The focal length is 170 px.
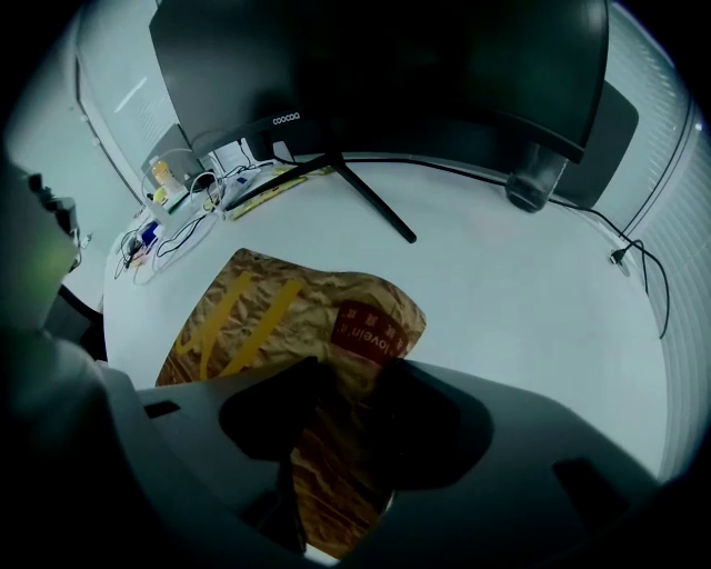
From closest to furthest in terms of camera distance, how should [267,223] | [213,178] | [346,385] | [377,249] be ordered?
[346,385], [377,249], [267,223], [213,178]

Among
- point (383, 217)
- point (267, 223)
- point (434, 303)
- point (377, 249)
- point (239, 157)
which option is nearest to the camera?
point (434, 303)

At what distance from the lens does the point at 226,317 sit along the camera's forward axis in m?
0.13

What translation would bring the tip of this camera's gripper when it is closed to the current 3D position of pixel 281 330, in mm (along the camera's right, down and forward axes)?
(-52, -15, 17)

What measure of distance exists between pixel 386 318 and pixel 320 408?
75mm

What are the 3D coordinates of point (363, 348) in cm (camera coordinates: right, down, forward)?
(0.4, 3.9, 9.5)

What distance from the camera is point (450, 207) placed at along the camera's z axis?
187mm

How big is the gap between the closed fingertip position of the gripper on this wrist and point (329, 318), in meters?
0.03

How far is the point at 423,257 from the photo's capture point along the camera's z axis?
15.1 cm

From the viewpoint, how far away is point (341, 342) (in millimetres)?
98

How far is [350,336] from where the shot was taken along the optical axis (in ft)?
0.32

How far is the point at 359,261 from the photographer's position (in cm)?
15.5

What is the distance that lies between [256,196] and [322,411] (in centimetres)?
31.7

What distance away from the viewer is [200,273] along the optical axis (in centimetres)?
17.4

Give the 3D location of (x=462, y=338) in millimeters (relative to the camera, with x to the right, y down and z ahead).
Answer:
(79, 42, 109)

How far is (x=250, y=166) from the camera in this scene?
0.33m

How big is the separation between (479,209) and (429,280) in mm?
144

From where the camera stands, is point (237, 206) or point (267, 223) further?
point (237, 206)

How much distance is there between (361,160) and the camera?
28.1cm

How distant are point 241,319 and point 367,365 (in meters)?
0.12

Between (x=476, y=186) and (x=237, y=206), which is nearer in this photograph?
(x=476, y=186)

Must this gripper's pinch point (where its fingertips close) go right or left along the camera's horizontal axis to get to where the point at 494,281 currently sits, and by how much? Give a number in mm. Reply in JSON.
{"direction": "right", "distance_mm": 134}

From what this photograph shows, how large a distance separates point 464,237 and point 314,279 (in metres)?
0.16

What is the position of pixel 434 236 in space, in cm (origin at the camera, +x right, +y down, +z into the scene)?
(8.2, -4.8, 16.4)

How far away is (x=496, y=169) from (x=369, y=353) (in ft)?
1.10

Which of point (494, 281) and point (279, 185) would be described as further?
point (279, 185)
